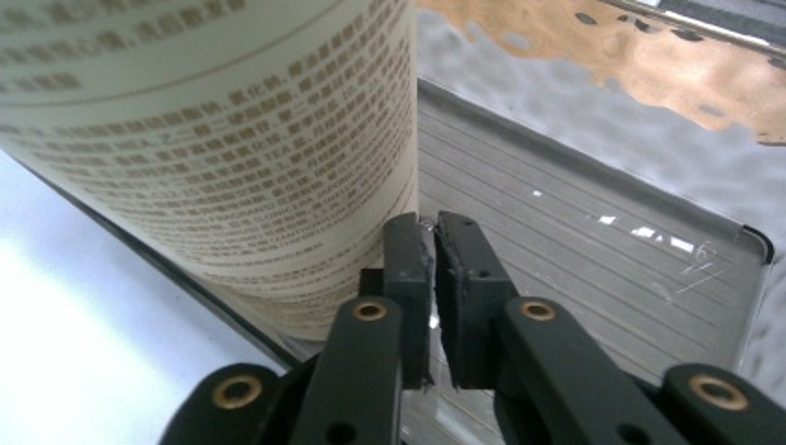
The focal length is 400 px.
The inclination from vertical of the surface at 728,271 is 89°.
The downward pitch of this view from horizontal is 65°.
